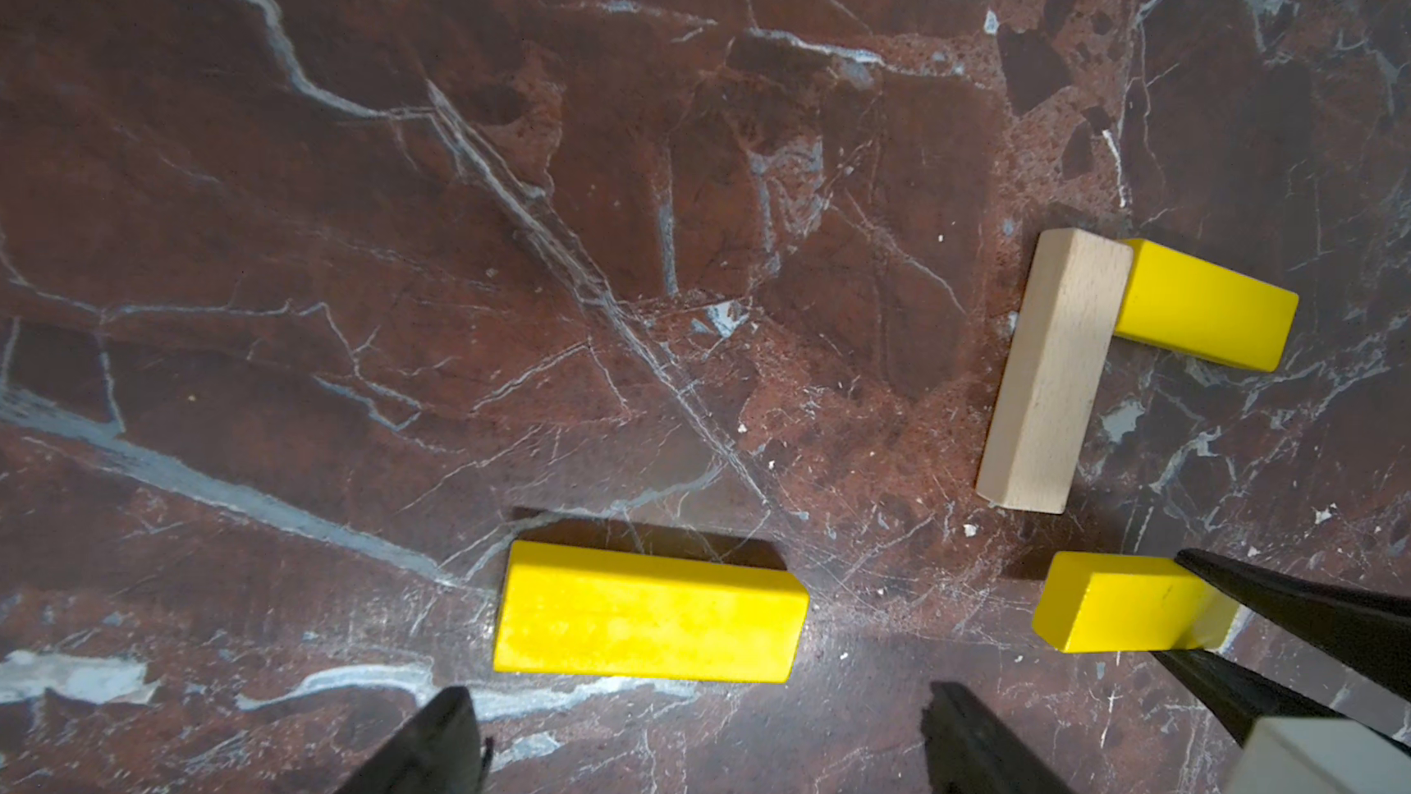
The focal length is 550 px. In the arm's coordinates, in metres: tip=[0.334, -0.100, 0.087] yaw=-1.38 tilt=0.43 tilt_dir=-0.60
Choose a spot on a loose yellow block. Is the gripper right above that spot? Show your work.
Loose yellow block: pixel (645, 622)
Where the gripper would land: (626, 542)
Error right in the image ~ 0.002 m
Error up in the image ~ -0.019 m
Image right, in the arm's axes = (cos(yaw), sin(yaw)) = (cos(-1.38), sin(-1.38)) = (0.190, -0.982)
Image up, in the arm's axes = (-sin(yaw), cos(yaw)) = (0.982, 0.190)
Move = error right * image right + error up * image up = 0.002 * (0.190, -0.982) + (-0.019) * (0.982, 0.190) = (-0.018, -0.006) m
Goal = tip + move = (0.334, -0.100) + (-0.018, -0.006) = (0.316, -0.106) m
Distance to move = sqrt((-0.018)**2 + (-0.006)**2) = 0.019 m
Lined up (within 0.02 m)? 0.019 < 0.02, so yes
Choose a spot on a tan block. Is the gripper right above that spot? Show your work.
Tan block: pixel (1045, 370)
Where the gripper would land: (626, 542)
Error right in the image ~ 0.140 m
Error up in the image ~ 0.043 m
Image right, in the arm's axes = (cos(yaw), sin(yaw)) = (cos(-1.38), sin(-1.38)) = (0.190, -0.982)
Image up, in the arm's axes = (-sin(yaw), cos(yaw)) = (0.982, 0.190)
Move = error right * image right + error up * image up = 0.140 * (0.190, -0.982) + 0.043 * (0.982, 0.190) = (0.069, -0.129) m
Goal = tip + move = (0.334, -0.100) + (0.069, -0.129) = (0.403, -0.229) m
Distance to move = sqrt(0.069**2 + (-0.129)**2) = 0.146 m
Lined up (within 0.02 m)? 0.146 >= 0.02, so no
